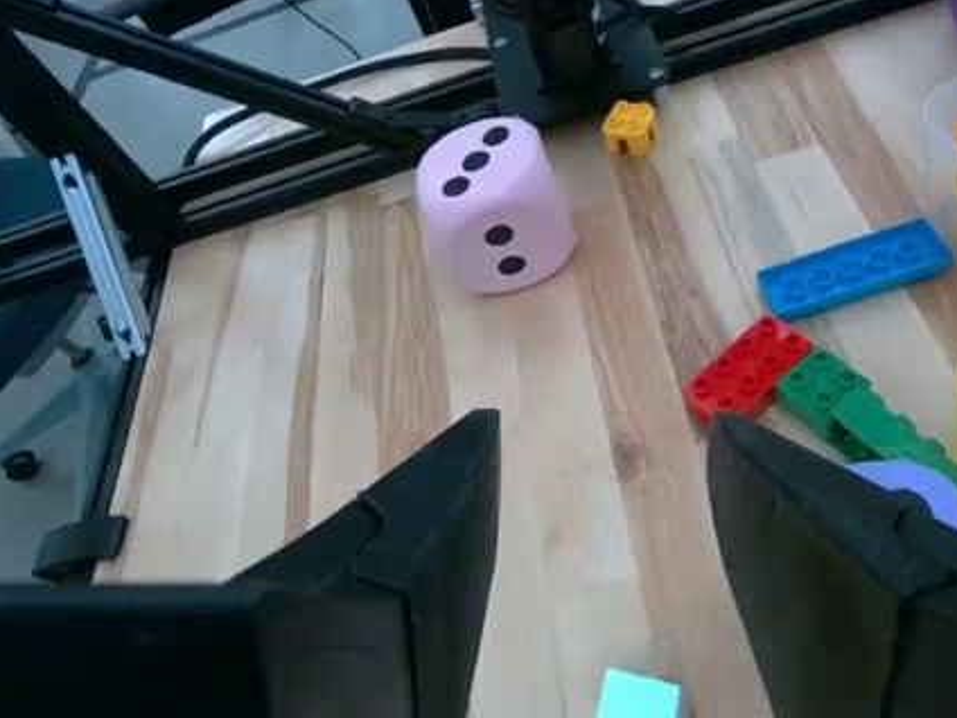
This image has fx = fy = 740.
Question: Panning a tight window horizontally from the blue block at column 901, row 254 toward the red block at column 730, row 389: is that a pan to the left or right?
Answer: left

Question: Put a dot at the midpoint of the red block at column 730, row 389 and the blue block at column 901, row 254: is the red block at column 730, row 389 to the dot's right or left?
Answer: left

Question: If the photo were a map with north at the top, would the pink die at column 488, row 197 be south of the red block at column 730, row 389?
Answer: no

